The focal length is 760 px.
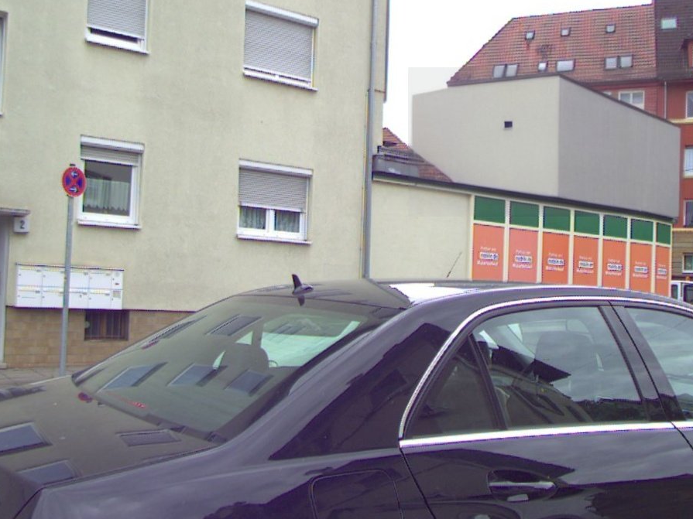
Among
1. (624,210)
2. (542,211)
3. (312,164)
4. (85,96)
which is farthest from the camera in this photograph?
(624,210)

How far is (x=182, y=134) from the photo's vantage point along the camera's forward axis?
1336 centimetres

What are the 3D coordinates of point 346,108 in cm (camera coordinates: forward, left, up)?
(1559, 2, 296)

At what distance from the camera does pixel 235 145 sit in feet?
45.9

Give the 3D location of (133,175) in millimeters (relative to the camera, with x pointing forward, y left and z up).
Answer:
(12968, 3675, 1393)

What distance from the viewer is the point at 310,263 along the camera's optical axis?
15.0m

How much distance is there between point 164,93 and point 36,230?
10.5 feet

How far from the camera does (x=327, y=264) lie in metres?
15.3

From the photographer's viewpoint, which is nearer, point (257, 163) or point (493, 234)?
point (257, 163)

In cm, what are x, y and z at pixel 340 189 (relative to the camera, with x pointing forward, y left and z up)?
(1545, 15, 135)

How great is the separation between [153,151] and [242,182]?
1.88 meters

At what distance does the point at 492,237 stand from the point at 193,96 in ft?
26.1

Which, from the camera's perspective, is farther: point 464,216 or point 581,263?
point 581,263

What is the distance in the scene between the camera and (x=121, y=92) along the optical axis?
500 inches

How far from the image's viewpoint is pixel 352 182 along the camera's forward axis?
1563cm

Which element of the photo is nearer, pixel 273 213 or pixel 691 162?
pixel 273 213

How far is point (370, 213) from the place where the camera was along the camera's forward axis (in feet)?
52.3

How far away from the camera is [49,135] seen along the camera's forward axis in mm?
12002

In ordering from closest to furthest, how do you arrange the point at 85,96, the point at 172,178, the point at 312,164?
the point at 85,96, the point at 172,178, the point at 312,164

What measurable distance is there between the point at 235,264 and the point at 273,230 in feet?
3.69

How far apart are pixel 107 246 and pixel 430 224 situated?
7.31 metres

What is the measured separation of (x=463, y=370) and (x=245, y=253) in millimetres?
10861

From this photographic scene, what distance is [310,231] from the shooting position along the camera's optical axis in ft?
49.2
